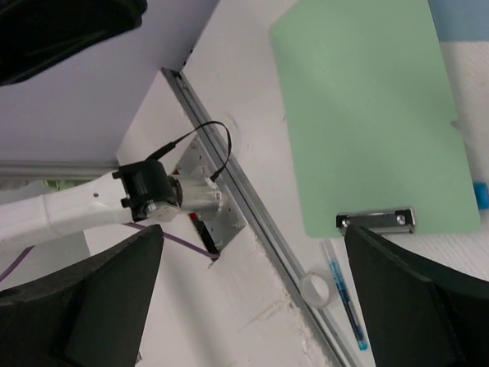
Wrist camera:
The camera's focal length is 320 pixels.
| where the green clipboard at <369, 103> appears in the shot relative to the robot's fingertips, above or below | above |
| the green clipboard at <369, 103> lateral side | right |
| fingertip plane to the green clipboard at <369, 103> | 250 mm |
